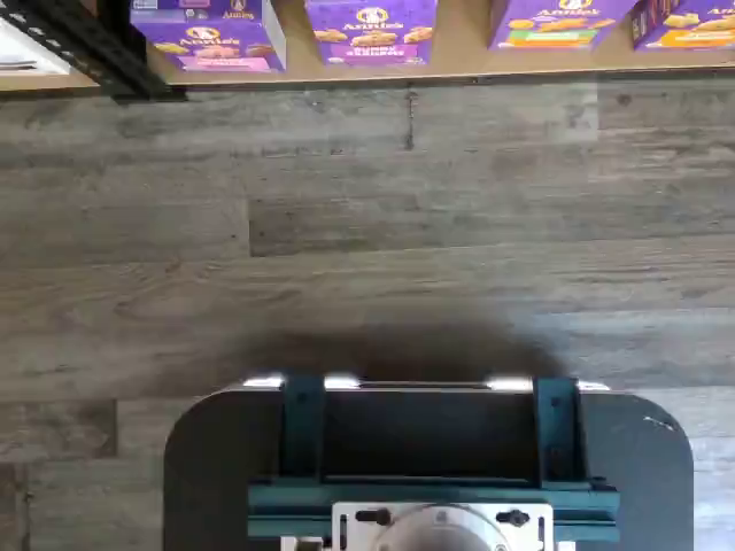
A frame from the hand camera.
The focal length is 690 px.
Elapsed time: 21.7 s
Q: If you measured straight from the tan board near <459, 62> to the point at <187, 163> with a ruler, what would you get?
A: around 16 inches
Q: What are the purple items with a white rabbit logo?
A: They are boxes of Annie's snacks.
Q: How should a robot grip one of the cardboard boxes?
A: Gently by its sides, without crushing it.
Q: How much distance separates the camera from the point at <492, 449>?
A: around 25 inches
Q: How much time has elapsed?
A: The elapsed time is 21.7 s.
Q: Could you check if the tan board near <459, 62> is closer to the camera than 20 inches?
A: no
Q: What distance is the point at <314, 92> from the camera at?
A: around 39 inches
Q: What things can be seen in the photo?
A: There are purple snack boxes on a shelf, a wood-plank floor, and a dark gripper device with a silver metal plate.
